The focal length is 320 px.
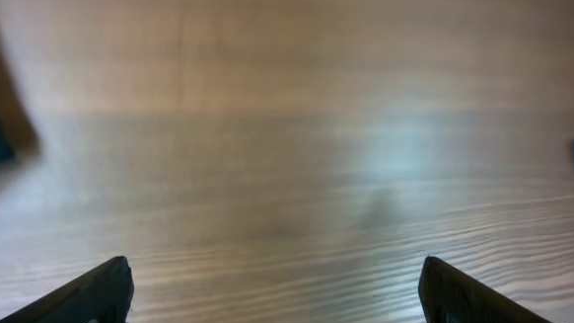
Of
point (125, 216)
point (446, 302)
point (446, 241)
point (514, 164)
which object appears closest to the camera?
point (446, 302)

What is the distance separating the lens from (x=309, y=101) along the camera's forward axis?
1.097ft

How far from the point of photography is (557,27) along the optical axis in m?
0.466

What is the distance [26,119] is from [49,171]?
46mm

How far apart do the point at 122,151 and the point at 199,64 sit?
0.106 meters

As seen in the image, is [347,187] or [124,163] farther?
[347,187]

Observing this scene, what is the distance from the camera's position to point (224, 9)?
310 mm

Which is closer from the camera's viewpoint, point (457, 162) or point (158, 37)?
point (158, 37)

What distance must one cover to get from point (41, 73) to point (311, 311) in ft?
1.074

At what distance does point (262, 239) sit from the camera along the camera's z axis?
312 mm

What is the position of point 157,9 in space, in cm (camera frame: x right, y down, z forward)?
(-12.0, -14.0, 28.9)

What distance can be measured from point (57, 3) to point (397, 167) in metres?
0.365

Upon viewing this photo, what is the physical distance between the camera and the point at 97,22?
0.895ft

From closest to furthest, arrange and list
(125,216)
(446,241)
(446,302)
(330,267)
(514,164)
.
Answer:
(446,302)
(125,216)
(330,267)
(446,241)
(514,164)

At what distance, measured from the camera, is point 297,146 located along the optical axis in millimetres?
328

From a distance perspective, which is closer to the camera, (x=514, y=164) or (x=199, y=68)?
(x=199, y=68)

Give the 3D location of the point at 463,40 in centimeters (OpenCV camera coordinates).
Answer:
(22.3, -15.4, 40.7)

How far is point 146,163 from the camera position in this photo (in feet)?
0.920

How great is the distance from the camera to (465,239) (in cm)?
39.3

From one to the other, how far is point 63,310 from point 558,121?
591 mm

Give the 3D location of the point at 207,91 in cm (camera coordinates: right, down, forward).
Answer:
(-7.5, -6.6, 30.1)

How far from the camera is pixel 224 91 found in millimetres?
306

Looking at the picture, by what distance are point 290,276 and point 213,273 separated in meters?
0.076
